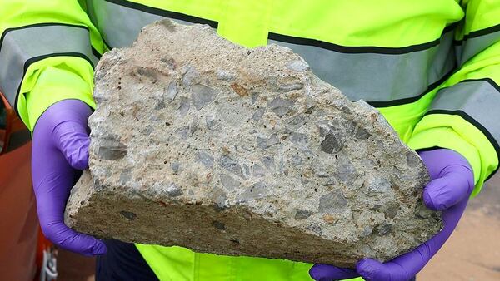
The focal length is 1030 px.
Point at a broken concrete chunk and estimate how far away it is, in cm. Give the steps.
Pixel: (242, 155)
Edges: (89, 119), (439, 219)
Span in the image = √((439 - 89)² + (219 - 119)²) = 364 px
True span ≈ 34.5 cm
Depth = focal length · true span / span in the image = 1030 · 34.5 / 364 = 97.6 cm
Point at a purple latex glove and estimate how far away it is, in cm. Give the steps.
Pixel: (62, 171)
Edges: (58, 103), (63, 248)
Span in the image = √((63 - 58)² + (248 - 103)²) = 145 px
True span ≈ 14.6 cm
Depth = focal length · true span / span in the image = 1030 · 14.6 / 145 = 103.7 cm
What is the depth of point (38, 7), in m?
1.09
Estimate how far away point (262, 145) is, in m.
0.97
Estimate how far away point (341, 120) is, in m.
0.98
